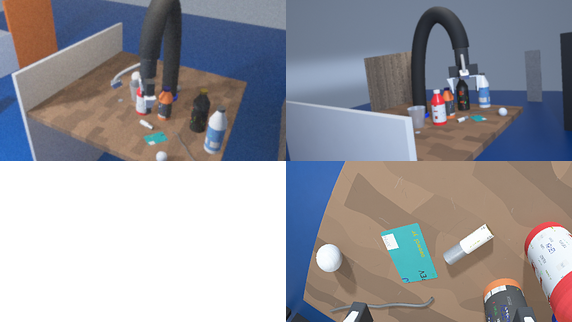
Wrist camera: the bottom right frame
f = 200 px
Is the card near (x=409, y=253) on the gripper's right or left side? left
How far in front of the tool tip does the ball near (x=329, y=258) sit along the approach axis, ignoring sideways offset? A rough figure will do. about 10 centimeters
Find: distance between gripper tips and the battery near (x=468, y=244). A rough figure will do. about 12 centimeters
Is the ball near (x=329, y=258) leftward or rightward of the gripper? left
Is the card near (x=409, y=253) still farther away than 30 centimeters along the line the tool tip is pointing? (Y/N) N
